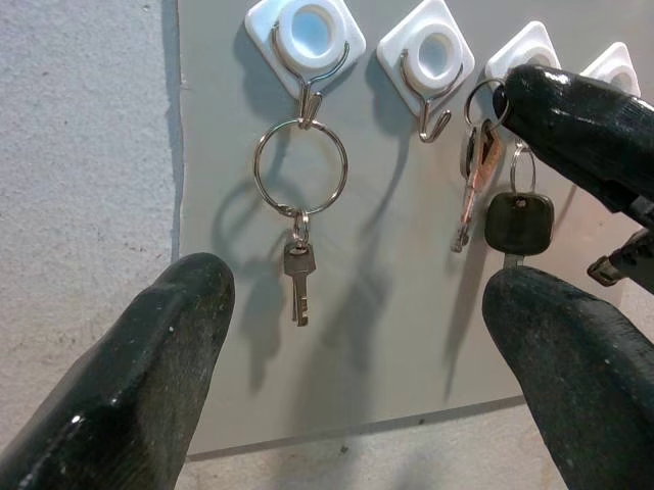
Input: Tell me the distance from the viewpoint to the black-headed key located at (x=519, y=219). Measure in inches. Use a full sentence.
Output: From the lens, the black-headed key located at (x=519, y=219) is about 8.4 inches away.
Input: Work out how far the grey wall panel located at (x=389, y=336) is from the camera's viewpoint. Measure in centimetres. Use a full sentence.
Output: Looking through the camera, the grey wall panel located at (x=389, y=336) is about 22.5 centimetres away.
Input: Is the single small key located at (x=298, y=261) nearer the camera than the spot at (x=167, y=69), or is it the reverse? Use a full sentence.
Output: In the depth comparison of the single small key located at (x=298, y=261) and the spot at (x=167, y=69), the closer one is the spot at (x=167, y=69).
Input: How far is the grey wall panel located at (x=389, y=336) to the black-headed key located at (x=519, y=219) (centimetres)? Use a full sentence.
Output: distance from the grey wall panel located at (x=389, y=336) to the black-headed key located at (x=519, y=219) is roughly 9.2 centimetres
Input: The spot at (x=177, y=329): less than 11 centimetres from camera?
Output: Yep.
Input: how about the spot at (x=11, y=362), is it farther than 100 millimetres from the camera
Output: Yep.
